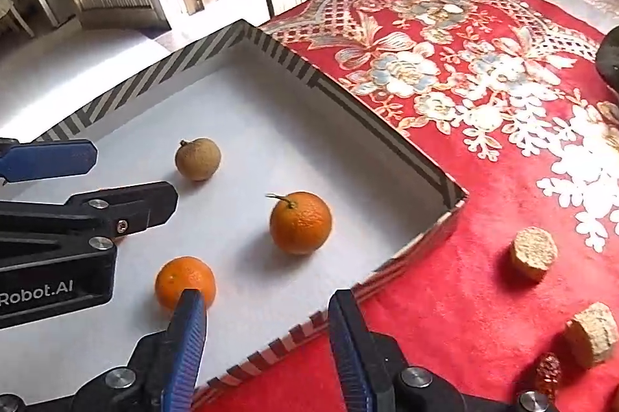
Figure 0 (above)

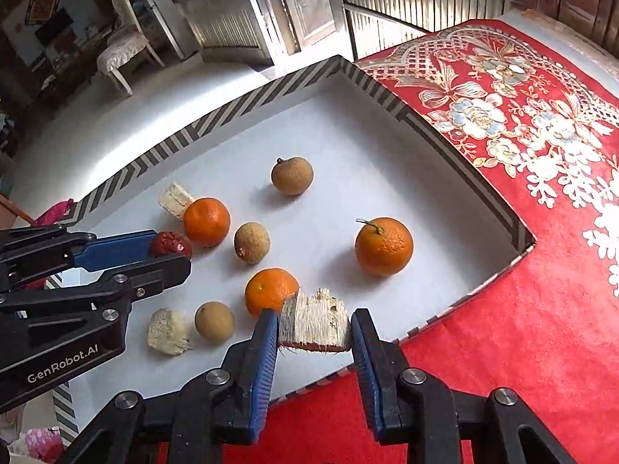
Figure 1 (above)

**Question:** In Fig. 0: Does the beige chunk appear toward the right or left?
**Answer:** right

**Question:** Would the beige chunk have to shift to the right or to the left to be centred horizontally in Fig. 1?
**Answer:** right

